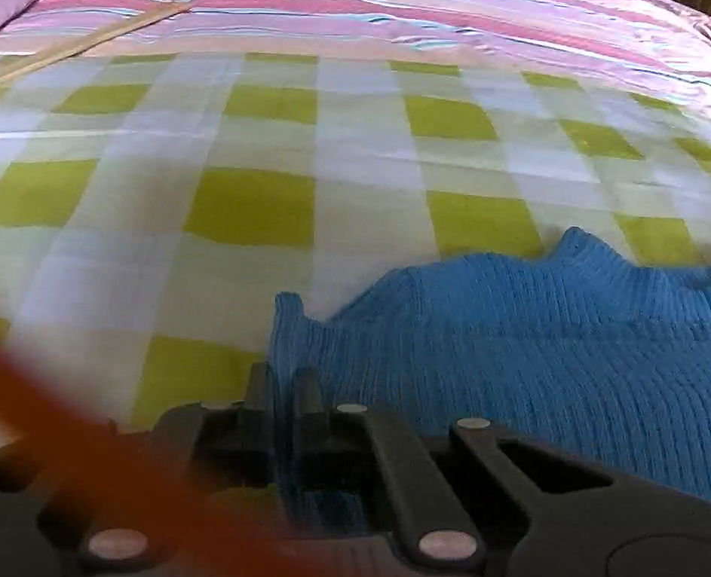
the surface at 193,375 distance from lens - 17.9 cm
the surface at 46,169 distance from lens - 25.2 cm
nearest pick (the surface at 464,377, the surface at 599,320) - the surface at 464,377
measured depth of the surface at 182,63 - 38.2 cm
